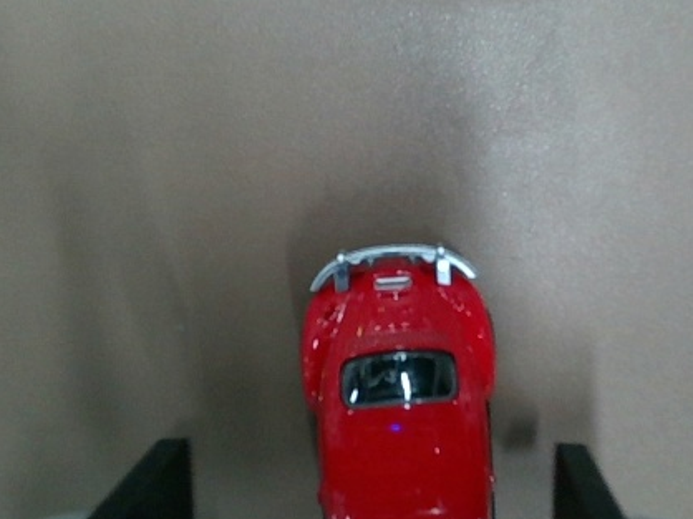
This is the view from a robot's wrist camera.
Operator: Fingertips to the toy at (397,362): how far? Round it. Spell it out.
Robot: five centimetres
